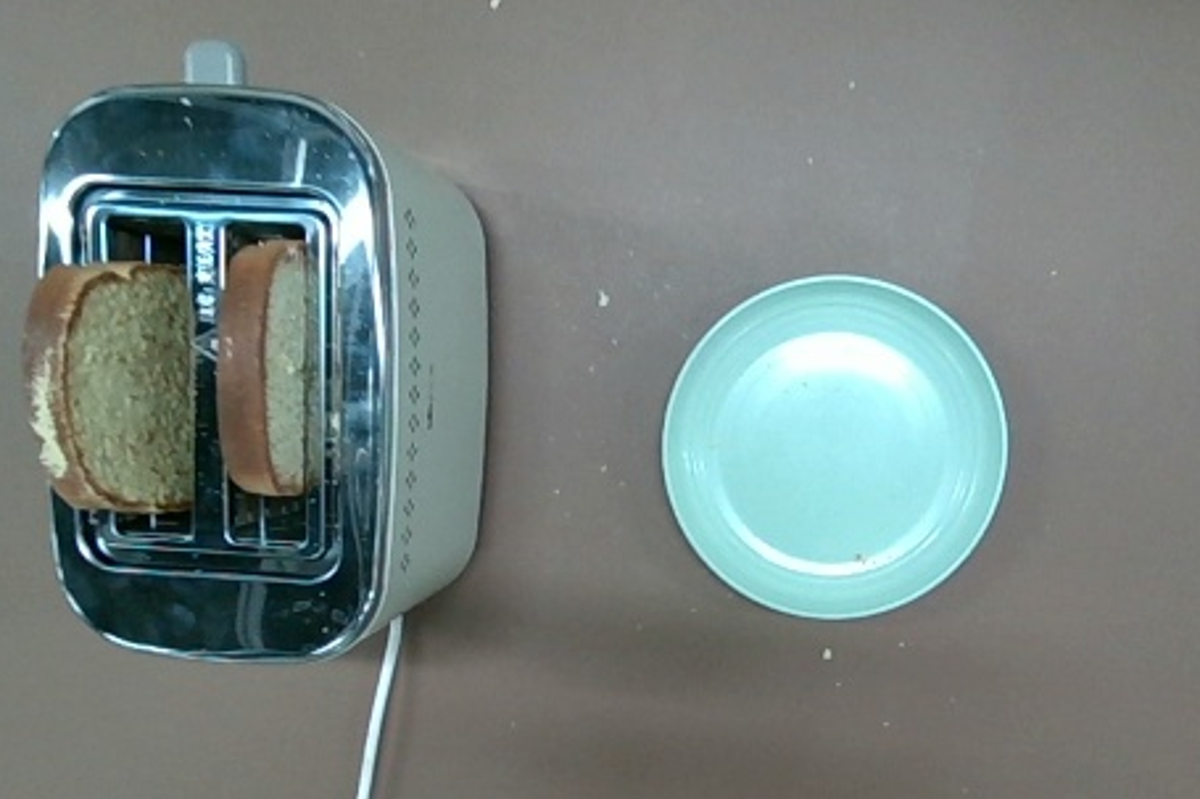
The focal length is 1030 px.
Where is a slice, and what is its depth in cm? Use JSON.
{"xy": [106, 349], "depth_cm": 41.2}
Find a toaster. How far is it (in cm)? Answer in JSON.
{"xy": [170, 172], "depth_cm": 42.3}
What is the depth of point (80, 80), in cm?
59.7
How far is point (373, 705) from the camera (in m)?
0.643
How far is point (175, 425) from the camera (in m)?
0.458
